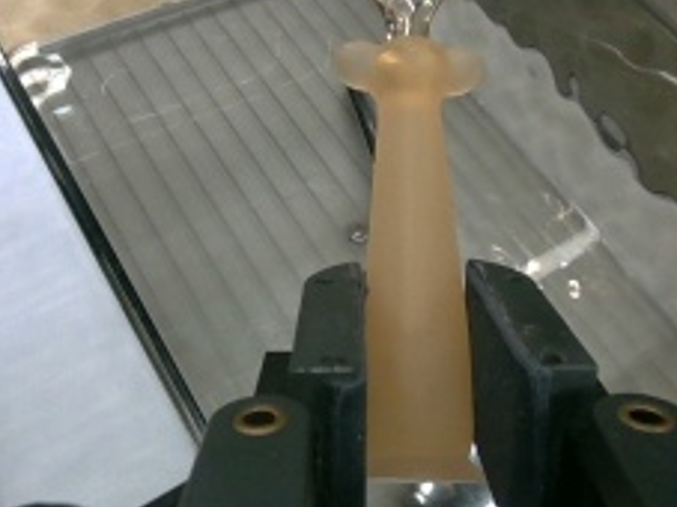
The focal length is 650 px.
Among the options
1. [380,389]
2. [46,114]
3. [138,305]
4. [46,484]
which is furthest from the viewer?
[46,114]

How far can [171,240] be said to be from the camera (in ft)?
0.684

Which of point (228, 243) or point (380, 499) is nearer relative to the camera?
point (380, 499)

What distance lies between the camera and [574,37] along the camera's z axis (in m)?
0.197

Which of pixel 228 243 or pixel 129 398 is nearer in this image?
pixel 129 398

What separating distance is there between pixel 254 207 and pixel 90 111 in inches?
2.73

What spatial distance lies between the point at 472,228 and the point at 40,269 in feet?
0.456

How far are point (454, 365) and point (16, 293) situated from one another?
15.7 centimetres

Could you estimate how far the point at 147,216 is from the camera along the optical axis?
21.2 cm

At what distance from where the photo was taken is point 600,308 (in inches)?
8.20

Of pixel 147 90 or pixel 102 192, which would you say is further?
pixel 147 90

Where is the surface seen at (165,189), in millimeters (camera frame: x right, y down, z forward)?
(-57, -21, 218)

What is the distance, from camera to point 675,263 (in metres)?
0.198

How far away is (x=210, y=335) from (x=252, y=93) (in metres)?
0.097

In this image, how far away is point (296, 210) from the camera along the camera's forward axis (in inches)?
8.61

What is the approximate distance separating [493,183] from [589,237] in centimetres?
3.8

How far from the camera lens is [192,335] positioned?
0.193 m

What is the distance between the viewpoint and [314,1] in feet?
0.885

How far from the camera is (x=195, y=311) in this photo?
0.645 feet

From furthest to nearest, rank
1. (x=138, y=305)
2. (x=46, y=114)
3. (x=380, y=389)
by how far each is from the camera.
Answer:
(x=46, y=114)
(x=138, y=305)
(x=380, y=389)

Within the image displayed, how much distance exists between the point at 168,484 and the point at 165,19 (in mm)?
176

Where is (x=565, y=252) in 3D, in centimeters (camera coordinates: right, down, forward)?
(7.7, 0.0, 21.8)

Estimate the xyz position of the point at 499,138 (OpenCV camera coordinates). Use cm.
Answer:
(6.0, -4.3, 24.0)
